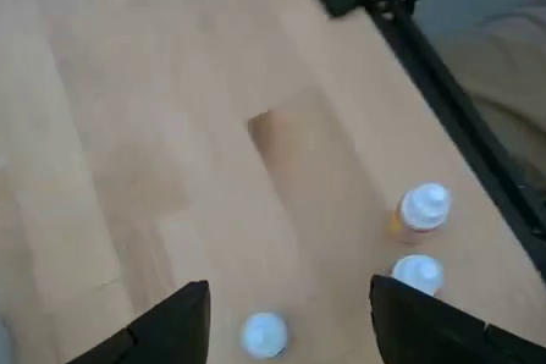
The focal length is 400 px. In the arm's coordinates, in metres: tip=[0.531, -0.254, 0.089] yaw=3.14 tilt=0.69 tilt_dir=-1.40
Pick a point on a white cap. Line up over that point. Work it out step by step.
White cap: pixel (264, 334)
Where the gripper would land: (298, 315)
Offset right in the picture: about -0.012 m
Offset up in the picture: about -0.010 m
Picture right, in the arm's axes = (cos(yaw), sin(yaw)) = (cos(3.14), sin(3.14)) = (-1.000, 0.002)
Picture up, in the arm's axes = (-sin(yaw), cos(yaw)) = (-0.002, -1.000)
Move = offset right * picture right + offset up * picture up = -0.012 * (-1.000, 0.002) + (-0.010) * (-0.002, -1.000) = (0.012, 0.010) m
New position = tip + move = (0.531, -0.254) + (0.012, 0.010) = (0.543, -0.244) m
Length of the move = sqrt(0.012^2 + 0.010^2) = 0.016 m
Already lined up (within 0.02 m)? 0.016 < 0.02, so yes
